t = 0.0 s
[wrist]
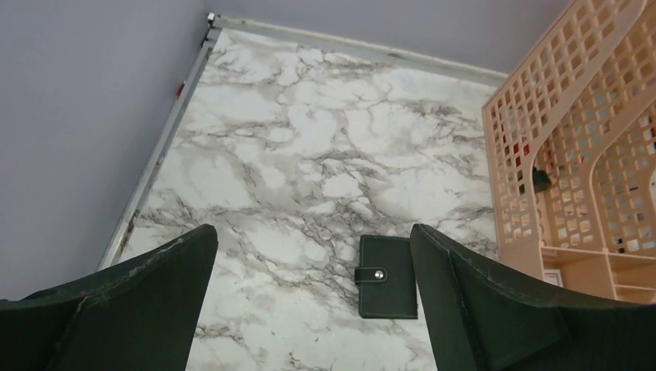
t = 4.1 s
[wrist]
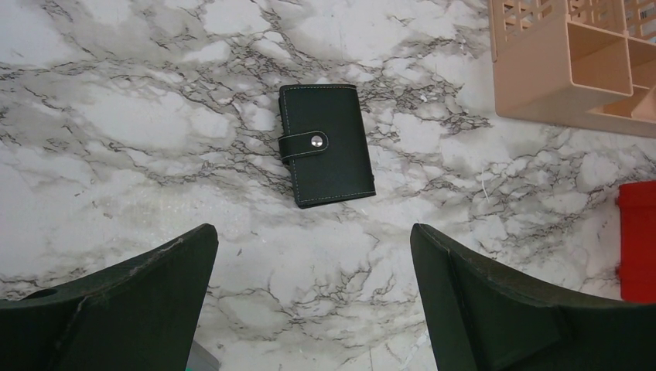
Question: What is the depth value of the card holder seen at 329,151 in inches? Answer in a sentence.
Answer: That's 11.6 inches.

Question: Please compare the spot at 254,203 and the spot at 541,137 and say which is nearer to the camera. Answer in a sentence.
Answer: The spot at 254,203 is nearer the lens.

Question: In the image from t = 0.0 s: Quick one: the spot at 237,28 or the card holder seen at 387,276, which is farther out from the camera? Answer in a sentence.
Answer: The spot at 237,28, it's more distant.

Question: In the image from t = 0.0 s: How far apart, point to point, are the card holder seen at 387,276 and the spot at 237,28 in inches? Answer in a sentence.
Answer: It's about 19.4 inches.

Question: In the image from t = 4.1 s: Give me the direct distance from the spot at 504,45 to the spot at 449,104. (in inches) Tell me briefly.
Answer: Around 3.9 inches, point to point.

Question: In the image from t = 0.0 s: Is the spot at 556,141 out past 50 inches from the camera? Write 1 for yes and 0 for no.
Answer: 0

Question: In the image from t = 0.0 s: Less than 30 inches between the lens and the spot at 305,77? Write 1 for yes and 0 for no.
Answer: 1

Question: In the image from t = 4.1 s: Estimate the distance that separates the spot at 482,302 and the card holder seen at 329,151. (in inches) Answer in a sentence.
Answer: I get 8.8 inches.

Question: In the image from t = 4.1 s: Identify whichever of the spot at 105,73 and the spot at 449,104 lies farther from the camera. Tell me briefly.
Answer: The spot at 449,104, by depth.

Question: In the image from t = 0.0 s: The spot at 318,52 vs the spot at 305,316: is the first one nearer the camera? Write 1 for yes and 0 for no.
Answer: 0

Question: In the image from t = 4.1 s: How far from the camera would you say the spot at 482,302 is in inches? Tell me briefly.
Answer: Approximately 3.3 inches.

